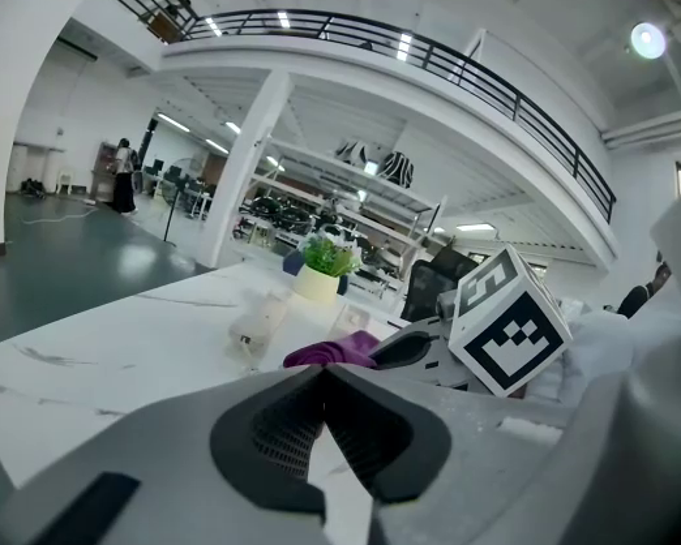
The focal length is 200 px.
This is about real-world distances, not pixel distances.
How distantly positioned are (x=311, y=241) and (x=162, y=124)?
6318mm

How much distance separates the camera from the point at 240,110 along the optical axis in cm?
298.5

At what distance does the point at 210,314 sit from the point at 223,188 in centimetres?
202.5

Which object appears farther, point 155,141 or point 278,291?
point 155,141

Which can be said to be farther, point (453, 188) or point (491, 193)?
point (453, 188)

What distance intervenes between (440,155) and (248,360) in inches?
127.22

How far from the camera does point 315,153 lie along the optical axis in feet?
5.753

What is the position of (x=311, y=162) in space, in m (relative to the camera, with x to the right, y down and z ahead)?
(-0.337, -1.323, 2.142)

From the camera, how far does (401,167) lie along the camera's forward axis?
1787 millimetres

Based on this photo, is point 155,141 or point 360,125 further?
point 155,141

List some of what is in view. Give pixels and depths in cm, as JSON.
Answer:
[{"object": "cloth", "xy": [333, 352], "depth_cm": 19.1}]

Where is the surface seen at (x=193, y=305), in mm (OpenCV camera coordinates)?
(-241, 58, 275)

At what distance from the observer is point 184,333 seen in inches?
8.47

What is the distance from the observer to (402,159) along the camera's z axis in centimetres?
177.7

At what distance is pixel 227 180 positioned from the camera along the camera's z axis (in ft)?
5.704

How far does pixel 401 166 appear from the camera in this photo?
1783 mm

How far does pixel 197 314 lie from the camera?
0.859 ft

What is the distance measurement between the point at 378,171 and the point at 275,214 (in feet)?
3.850
